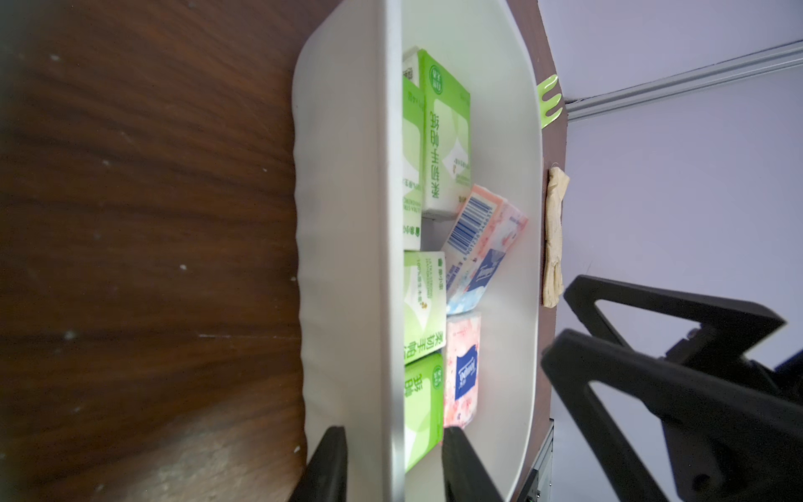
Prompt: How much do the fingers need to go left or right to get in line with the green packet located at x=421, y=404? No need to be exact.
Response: Right by 1 cm.

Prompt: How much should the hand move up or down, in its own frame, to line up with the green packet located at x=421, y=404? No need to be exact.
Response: Down by 4 cm.

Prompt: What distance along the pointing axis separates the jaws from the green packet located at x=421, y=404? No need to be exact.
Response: 4 cm.

